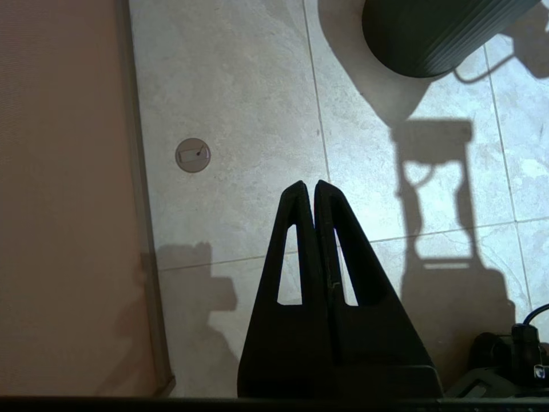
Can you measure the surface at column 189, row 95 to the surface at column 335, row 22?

approximately 28.5cm

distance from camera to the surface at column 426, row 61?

approximately 58.5cm

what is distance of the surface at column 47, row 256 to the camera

approximately 34.2cm

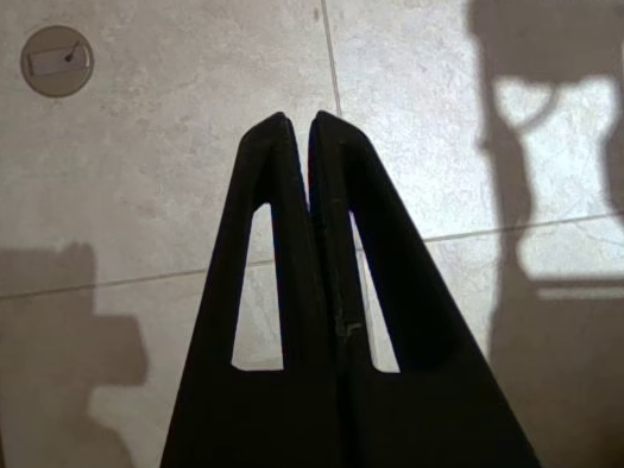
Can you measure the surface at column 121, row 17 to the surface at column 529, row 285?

approximately 39.4cm

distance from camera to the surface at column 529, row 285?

approximately 65.3cm

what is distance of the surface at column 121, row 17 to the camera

approximately 61.1cm

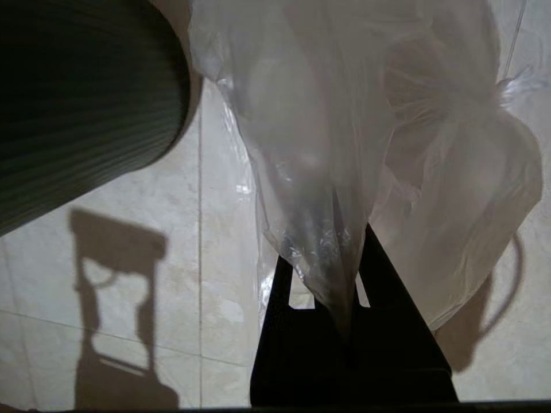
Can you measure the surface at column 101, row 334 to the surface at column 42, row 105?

approximately 45.1cm

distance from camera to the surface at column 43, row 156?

approximately 23.0cm

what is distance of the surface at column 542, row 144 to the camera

approximately 33.8cm

